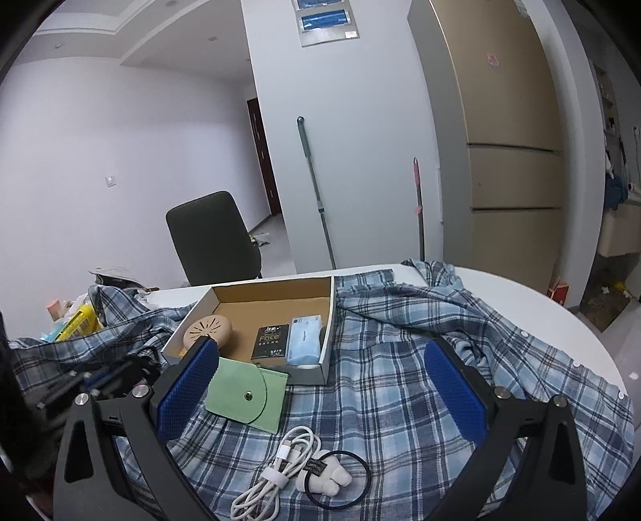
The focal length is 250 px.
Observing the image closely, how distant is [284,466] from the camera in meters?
0.168

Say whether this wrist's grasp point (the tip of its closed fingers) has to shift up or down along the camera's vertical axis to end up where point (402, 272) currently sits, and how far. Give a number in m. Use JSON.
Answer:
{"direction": "up", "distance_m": 0.027}

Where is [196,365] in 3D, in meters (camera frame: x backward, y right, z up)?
(-0.085, -0.050, -0.040)

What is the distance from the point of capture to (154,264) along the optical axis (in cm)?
180.7

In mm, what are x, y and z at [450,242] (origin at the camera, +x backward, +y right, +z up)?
(-1178, 698, 134)

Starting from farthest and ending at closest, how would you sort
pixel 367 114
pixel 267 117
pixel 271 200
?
pixel 271 200 > pixel 267 117 > pixel 367 114

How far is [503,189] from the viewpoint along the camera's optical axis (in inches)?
28.18

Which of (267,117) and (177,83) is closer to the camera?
(267,117)

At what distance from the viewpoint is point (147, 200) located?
1.716m

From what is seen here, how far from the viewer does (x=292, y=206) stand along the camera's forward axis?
144.4 centimetres

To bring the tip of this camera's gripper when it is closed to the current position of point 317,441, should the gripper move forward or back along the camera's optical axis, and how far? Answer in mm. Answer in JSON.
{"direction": "forward", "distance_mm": 68}

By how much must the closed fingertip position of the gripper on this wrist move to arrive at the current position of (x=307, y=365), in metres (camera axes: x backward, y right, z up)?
(-0.119, -0.014, -0.068)

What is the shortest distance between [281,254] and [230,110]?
2399mm

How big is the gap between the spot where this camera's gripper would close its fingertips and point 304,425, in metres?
0.153

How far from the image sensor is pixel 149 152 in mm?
1665

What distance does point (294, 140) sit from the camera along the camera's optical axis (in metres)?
1.256

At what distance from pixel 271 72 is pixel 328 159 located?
649 millimetres

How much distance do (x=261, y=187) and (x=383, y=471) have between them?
169.30 inches

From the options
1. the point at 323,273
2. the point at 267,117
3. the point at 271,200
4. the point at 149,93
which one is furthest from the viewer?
the point at 271,200

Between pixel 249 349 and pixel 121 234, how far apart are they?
1856 millimetres

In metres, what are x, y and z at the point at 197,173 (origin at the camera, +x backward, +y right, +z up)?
(-2.401, -1.379, 1.070)

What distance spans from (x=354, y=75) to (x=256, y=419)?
145.7cm

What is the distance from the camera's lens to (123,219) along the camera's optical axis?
147.0 centimetres

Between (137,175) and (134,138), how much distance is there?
0.360 m

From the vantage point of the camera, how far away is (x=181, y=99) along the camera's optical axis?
1.956 metres

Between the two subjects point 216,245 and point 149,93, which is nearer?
point 216,245

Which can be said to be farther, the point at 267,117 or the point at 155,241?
the point at 155,241
